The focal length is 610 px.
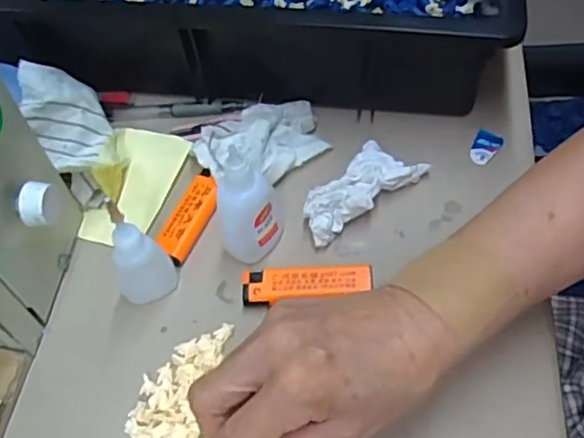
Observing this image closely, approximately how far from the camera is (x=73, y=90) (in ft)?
1.50

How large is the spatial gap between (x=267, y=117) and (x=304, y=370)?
22.8 centimetres

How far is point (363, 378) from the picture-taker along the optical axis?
27.7 cm

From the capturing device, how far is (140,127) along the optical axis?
1.602 ft

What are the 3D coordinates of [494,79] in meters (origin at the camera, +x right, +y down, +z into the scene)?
(0.150, -0.103, 0.454)

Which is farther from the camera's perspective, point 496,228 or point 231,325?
point 231,325

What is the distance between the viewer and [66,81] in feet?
1.52

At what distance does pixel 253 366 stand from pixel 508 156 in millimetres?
257

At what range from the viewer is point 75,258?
0.42 m

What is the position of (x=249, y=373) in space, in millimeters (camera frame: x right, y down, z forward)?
(-20, 72, 284)

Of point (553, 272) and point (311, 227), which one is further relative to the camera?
point (311, 227)

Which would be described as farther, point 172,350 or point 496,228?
point 172,350

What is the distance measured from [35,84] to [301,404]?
12.74 inches

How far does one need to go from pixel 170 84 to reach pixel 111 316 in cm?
19.8

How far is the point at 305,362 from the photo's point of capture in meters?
0.27

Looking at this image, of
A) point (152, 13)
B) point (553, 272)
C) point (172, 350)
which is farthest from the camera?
point (152, 13)

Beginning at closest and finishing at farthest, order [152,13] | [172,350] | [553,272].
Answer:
[553,272] → [172,350] → [152,13]

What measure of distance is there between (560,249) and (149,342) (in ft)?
0.80

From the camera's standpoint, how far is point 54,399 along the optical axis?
36.3cm

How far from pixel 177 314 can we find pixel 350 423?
0.15m

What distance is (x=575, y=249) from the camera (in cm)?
31.7

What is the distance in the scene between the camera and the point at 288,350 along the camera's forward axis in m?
0.28

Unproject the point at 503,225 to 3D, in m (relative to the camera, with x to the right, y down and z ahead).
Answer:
(0.110, 0.003, 0.318)
